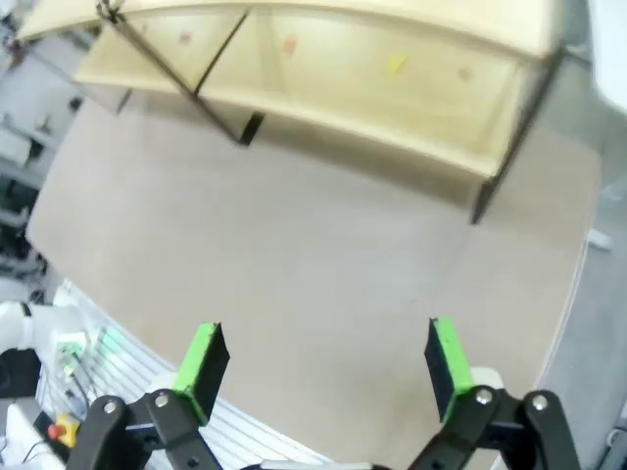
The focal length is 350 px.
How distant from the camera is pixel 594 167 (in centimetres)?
42.5

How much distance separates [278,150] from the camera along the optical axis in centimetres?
57.7

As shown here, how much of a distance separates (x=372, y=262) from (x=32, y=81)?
430.1cm

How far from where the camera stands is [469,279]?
0.46 meters

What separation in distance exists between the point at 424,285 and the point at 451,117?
23.3 cm

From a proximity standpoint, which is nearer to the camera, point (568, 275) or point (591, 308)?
point (568, 275)

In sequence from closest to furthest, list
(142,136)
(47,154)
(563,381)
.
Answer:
(142,136)
(563,381)
(47,154)

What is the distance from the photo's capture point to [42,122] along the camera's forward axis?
7.791ft

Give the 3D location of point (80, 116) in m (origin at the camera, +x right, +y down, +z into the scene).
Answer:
(-0.646, -0.353, 0.786)

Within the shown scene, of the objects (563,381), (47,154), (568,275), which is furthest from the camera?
(47,154)

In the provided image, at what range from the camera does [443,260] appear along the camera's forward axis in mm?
472

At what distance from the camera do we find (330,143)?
55.4 cm

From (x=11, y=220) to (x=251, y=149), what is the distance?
204.8cm

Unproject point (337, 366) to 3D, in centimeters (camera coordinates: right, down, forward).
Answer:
(3.4, 17.7, 48.3)

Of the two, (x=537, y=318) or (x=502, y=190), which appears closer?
(x=537, y=318)

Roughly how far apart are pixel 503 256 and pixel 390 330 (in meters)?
0.19

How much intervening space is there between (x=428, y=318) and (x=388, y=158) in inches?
9.70

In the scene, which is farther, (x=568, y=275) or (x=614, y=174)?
(x=614, y=174)

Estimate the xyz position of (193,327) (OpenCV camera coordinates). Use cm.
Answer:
(-20.1, 14.1, 55.7)

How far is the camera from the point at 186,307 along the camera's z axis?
22.35 inches

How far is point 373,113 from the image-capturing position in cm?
36.8

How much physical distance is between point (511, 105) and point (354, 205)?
27.0cm

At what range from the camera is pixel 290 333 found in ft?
1.68
